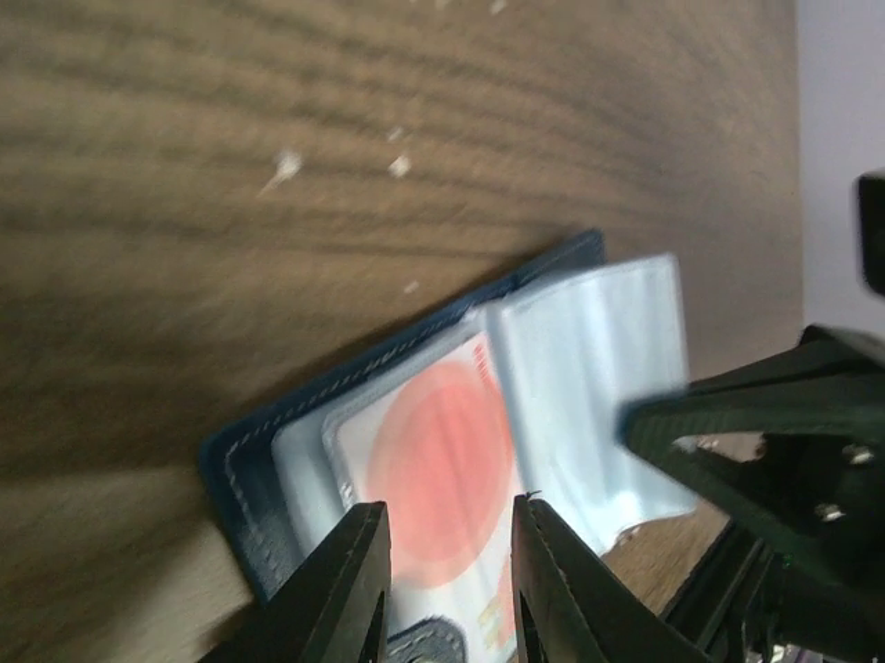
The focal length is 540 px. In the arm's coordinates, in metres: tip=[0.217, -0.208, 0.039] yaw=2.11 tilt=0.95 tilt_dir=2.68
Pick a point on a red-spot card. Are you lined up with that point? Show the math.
Red-spot card: at (440, 448)
Going straight down, the gripper lands at: (355, 506)
Gap right in the picture ≈ 0.026 m
Gap up in the picture ≈ 0.009 m
Picture right, in the arm's axes = (cos(yaw), sin(yaw)) = (cos(2.11), sin(2.11)) = (-0.513, 0.858)
Picture up, in the arm's axes = (-sin(yaw), cos(yaw)) = (-0.858, -0.513)
Move = gap right · picture right + gap up · picture up = 0.026 · (-0.513, 0.858) + 0.009 · (-0.858, -0.513) = (-0.021, 0.018) m
Goal = tip + move = (0.217, -0.208) + (-0.021, 0.018) = (0.196, -0.190) m
Distance to move = √((-0.021)² + 0.018²) = 0.028 m
Lined up (within 0.02 m)? 0.028 ≥ 0.02, so no
